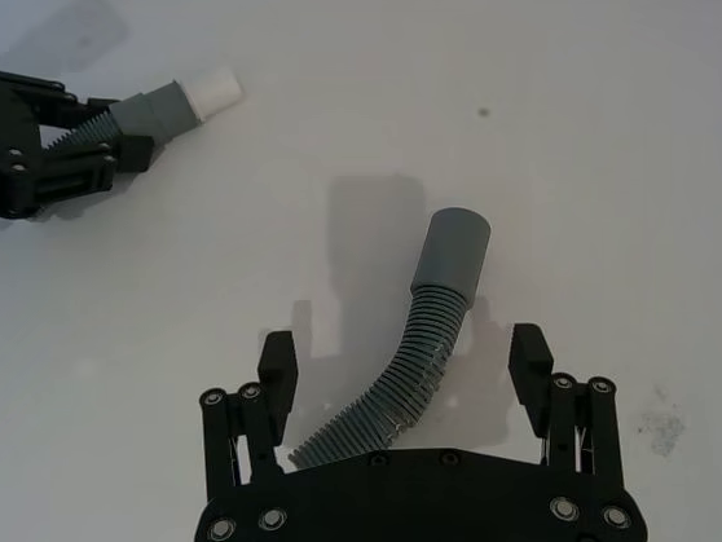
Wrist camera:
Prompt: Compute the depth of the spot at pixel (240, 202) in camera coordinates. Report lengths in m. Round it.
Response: 0.25 meters

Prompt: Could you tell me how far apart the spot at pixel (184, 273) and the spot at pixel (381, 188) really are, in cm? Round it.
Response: 10 centimeters

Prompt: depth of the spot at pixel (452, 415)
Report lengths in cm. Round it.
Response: 20 centimeters

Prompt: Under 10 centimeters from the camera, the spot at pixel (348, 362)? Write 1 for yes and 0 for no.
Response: 0

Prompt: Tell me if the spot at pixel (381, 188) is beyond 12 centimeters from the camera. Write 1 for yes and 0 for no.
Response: 1

